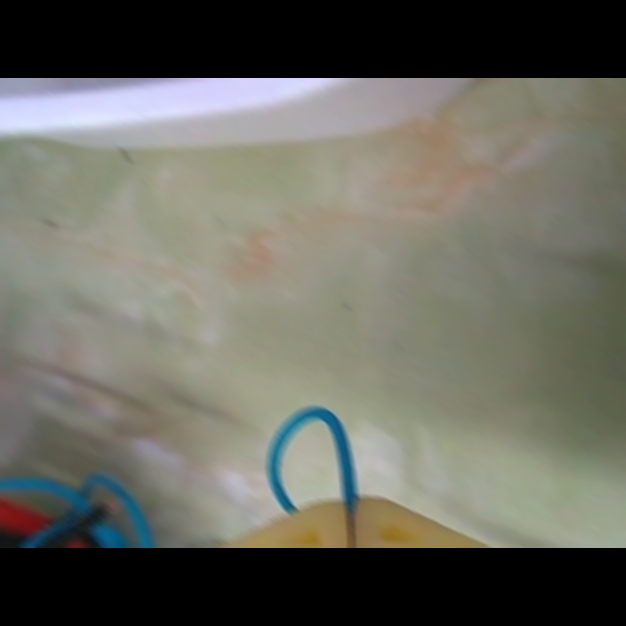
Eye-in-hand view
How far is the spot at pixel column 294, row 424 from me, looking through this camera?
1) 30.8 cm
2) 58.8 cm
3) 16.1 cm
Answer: 3) 16.1 cm
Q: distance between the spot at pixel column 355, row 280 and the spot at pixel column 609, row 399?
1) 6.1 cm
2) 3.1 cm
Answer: 1) 6.1 cm
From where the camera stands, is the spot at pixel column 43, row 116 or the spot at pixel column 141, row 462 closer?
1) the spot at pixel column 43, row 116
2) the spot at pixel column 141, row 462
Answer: 1) the spot at pixel column 43, row 116
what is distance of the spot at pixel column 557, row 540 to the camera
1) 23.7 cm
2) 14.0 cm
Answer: 2) 14.0 cm
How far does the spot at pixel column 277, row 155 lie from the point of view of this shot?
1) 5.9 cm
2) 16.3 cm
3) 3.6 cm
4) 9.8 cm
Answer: 2) 16.3 cm
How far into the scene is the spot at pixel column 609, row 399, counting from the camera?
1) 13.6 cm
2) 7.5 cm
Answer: 1) 13.6 cm
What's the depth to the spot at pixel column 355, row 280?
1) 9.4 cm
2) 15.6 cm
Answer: 2) 15.6 cm
